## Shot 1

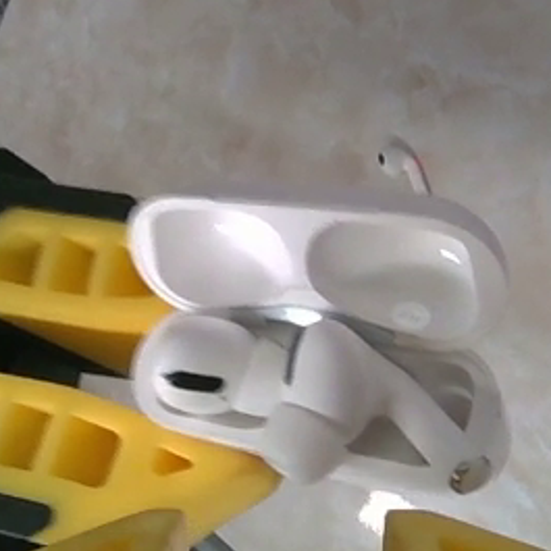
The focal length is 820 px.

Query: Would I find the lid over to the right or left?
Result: Right.
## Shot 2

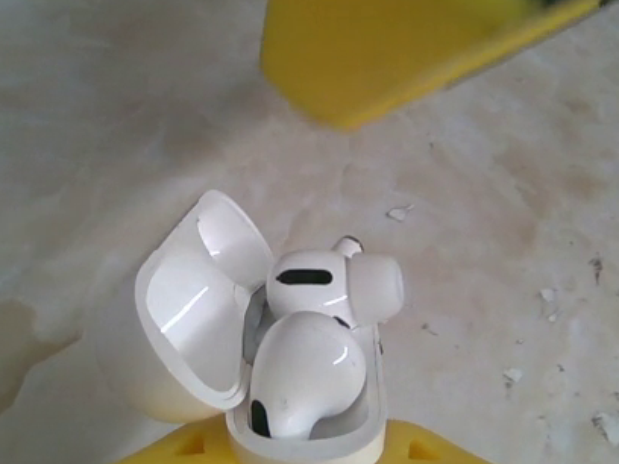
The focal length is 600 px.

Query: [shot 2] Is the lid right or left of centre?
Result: Left.
